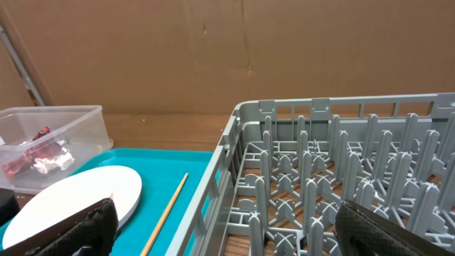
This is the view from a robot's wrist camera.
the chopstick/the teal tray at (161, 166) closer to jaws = chopstick
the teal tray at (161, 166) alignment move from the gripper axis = 5.0 inches left, then 7.4 inches down
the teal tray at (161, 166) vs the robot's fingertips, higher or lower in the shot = higher
